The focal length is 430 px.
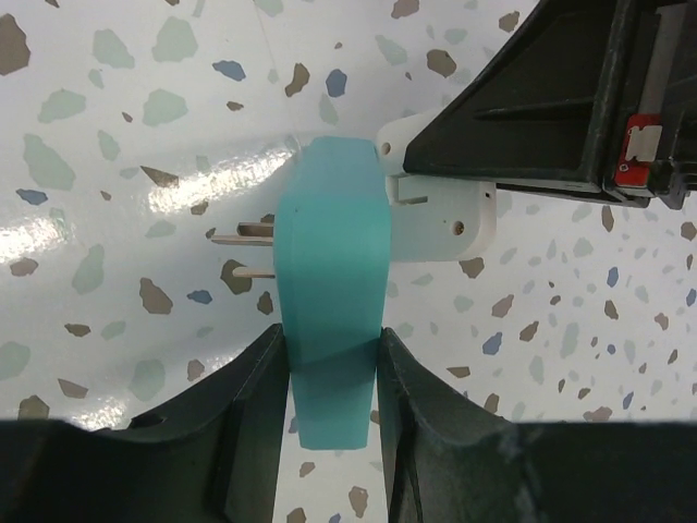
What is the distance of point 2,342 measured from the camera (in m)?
0.18

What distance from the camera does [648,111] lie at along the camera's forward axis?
114mm

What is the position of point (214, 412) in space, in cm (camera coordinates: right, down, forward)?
(-2.6, 2.7, 7.7)

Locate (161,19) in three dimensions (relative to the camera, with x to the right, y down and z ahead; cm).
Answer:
(-9.3, -11.7, 20.0)

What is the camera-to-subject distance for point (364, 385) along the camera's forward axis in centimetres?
14.4

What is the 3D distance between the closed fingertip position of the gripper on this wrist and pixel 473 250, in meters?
0.07

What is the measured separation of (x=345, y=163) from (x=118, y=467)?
0.416 feet

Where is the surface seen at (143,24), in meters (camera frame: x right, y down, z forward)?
(-0.100, -0.113, 0.198)

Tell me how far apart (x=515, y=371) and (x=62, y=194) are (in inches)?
11.27

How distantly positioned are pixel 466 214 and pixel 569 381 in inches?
8.47

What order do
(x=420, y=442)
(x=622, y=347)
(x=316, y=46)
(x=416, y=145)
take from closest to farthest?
(x=420, y=442) < (x=416, y=145) < (x=316, y=46) < (x=622, y=347)

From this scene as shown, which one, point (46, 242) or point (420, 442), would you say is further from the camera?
point (46, 242)

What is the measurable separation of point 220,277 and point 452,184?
124 mm

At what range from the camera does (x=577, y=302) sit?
1.027 feet

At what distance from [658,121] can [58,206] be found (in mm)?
230

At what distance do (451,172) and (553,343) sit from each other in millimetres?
201

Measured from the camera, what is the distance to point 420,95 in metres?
0.25

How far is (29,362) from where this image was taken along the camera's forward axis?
0.622 feet

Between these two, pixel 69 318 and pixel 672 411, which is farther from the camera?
pixel 672 411

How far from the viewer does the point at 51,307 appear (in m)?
0.19

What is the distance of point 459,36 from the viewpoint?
0.857 ft

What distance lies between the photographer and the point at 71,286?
0.636 ft

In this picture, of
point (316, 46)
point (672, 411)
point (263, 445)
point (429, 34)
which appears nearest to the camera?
point (263, 445)

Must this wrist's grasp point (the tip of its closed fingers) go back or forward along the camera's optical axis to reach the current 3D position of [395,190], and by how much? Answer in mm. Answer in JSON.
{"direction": "forward", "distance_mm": 43}

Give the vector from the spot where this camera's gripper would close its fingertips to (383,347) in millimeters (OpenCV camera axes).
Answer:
(16, -1, -26)

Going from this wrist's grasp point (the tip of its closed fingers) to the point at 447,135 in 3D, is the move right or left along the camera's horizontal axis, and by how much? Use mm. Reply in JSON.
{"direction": "right", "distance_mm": 44}

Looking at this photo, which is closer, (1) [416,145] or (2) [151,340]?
(1) [416,145]
